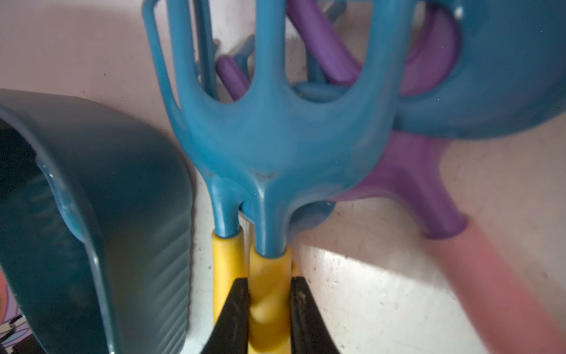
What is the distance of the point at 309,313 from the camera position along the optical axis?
0.07 m

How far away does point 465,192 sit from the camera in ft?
0.26

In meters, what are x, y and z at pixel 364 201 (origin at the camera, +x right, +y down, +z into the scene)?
(0.043, 0.011, 0.096)

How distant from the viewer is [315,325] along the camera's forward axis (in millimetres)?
64

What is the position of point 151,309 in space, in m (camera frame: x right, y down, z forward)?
(-0.076, 0.077, 0.122)

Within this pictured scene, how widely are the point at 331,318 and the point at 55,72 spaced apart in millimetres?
280

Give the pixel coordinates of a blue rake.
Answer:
(276, 147)

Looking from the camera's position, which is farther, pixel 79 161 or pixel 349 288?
pixel 349 288

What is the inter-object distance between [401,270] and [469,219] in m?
0.04

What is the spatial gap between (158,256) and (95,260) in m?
0.04

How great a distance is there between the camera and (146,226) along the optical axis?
0.336 feet

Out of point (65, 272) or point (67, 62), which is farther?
point (65, 272)

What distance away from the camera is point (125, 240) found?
0.09 m

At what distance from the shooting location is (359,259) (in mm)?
105

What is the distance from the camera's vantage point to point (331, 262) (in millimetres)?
112

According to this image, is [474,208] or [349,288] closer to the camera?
[474,208]

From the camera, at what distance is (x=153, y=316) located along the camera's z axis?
0.13 m
